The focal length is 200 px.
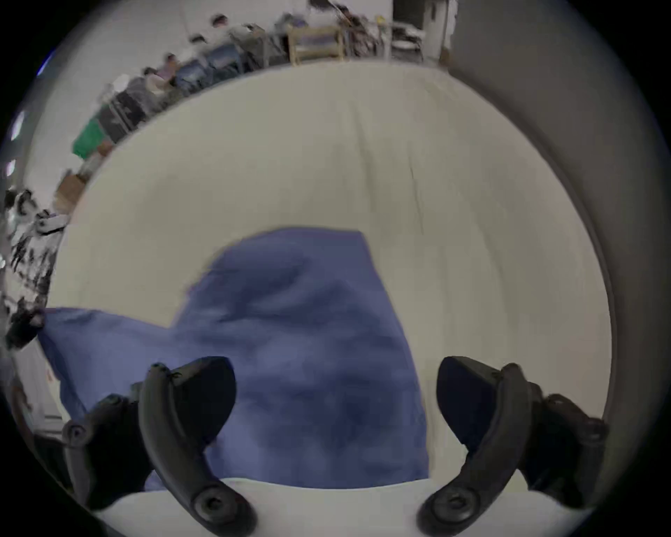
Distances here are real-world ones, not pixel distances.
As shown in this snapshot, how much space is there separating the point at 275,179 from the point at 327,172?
0.210 ft

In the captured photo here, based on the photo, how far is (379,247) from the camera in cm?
19.2

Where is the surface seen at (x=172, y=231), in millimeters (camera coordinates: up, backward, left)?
(49, -203, 216)

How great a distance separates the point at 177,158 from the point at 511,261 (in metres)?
0.58

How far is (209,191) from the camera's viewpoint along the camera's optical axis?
221 millimetres

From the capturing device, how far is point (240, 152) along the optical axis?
9.84 inches

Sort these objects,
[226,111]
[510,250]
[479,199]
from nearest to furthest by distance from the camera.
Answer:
[510,250], [479,199], [226,111]

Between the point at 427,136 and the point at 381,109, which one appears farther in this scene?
the point at 381,109

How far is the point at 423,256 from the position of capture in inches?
7.30

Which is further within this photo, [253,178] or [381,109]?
[381,109]

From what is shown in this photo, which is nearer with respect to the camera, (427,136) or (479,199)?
(479,199)

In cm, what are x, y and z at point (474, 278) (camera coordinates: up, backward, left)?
(-1.0, -17.7, -14.7)

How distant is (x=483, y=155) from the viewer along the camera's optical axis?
226mm

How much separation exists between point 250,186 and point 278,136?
0.11 meters

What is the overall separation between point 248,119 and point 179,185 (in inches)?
7.73

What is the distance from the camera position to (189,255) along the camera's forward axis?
0.20 metres

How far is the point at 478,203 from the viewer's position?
0.661 feet

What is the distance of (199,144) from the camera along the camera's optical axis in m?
0.29

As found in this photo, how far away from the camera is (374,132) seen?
0.807 ft

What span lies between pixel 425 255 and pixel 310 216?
0.13 m

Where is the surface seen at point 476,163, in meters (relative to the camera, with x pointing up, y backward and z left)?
(0.157, -0.220, -0.209)

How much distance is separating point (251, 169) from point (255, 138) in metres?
0.09

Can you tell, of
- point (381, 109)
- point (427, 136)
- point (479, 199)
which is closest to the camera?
point (479, 199)
